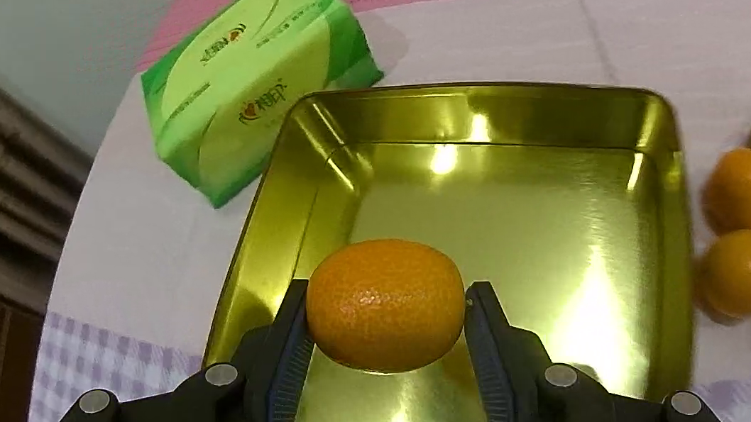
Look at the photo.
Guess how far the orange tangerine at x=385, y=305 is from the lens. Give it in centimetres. About 9.8 centimeters.
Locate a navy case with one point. This image doesn't seem to have a navy case in it.
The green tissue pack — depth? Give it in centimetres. Estimated at 21.6 centimeters.
